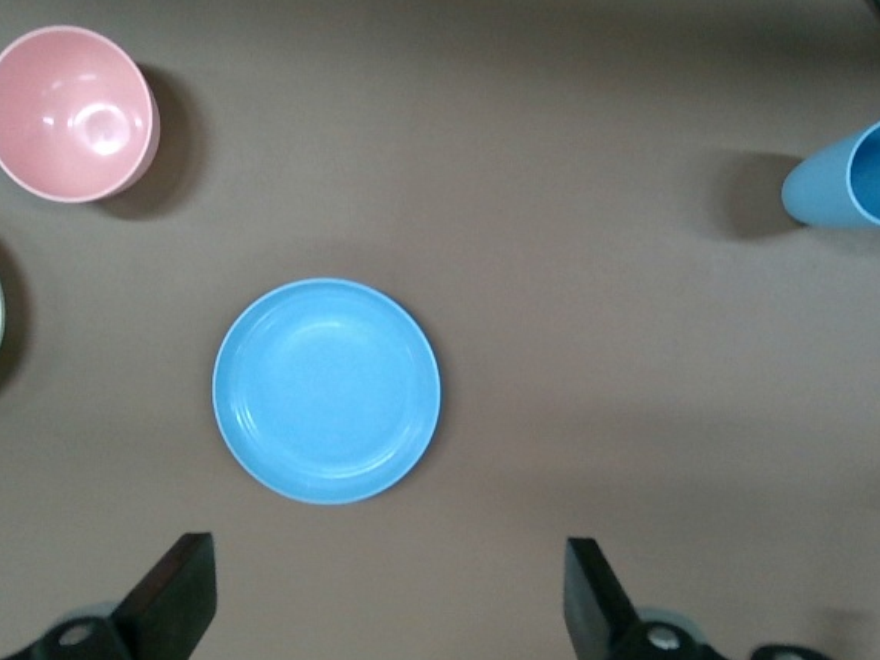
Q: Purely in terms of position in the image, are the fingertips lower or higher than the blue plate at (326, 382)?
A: lower
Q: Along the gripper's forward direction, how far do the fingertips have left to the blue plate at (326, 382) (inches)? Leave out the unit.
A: 14.7
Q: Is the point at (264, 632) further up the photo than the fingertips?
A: no
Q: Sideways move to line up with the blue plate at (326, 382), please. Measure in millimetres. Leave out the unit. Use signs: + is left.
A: 83
